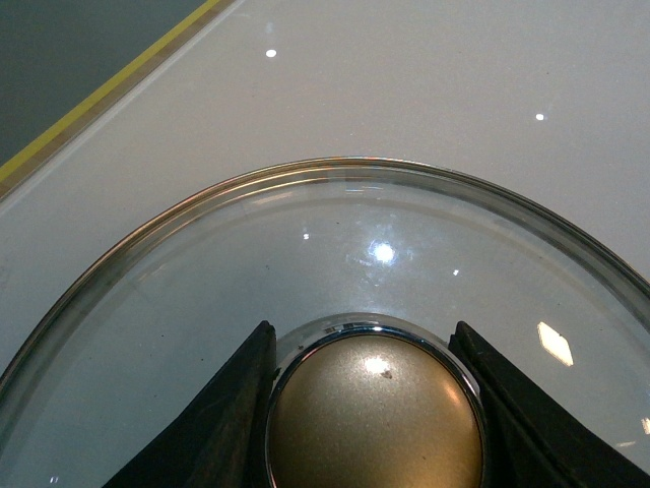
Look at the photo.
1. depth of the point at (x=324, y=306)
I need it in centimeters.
16.3cm
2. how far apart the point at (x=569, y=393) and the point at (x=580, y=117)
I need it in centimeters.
16.1cm
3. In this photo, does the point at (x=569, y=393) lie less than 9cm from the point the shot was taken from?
no
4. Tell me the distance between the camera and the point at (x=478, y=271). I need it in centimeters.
16.8cm
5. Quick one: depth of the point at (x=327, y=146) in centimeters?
21.1cm
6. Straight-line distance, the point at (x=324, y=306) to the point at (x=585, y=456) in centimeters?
11.0cm
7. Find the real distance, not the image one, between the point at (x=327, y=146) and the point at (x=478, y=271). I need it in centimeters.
9.9cm
